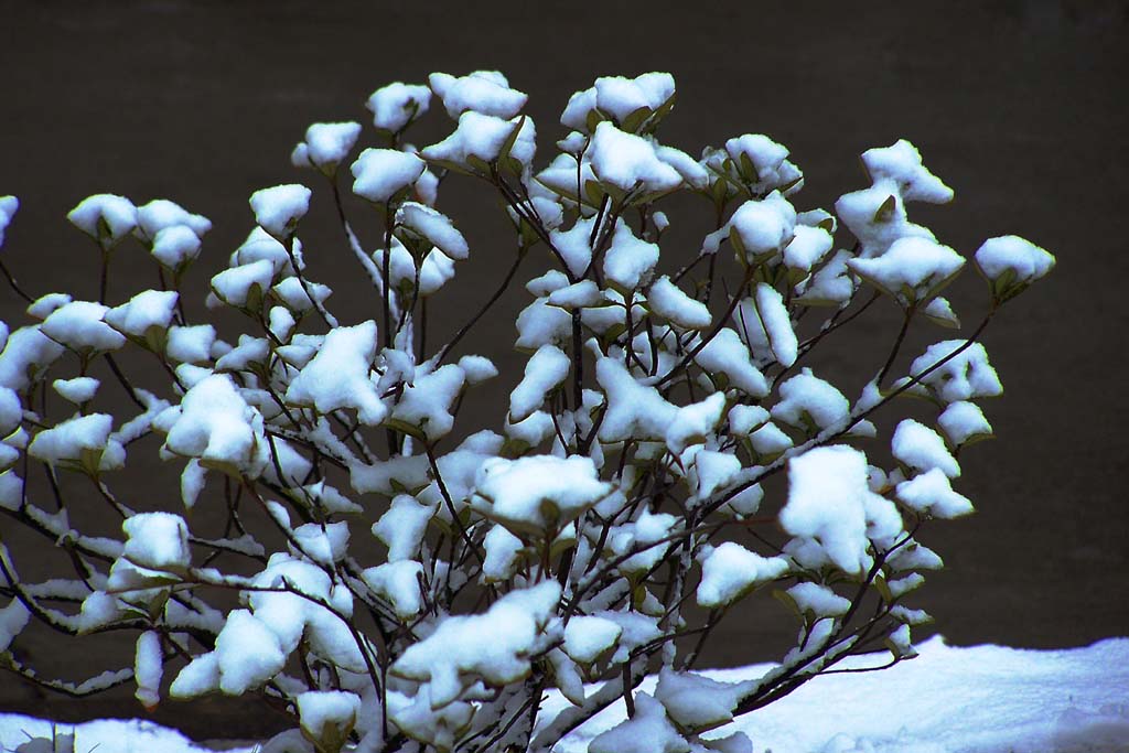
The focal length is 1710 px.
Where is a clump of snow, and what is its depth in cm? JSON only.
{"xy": [481, 645], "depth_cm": 160.9}
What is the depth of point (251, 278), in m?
1.999
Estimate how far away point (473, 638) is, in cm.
161.2
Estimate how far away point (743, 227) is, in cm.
188.5
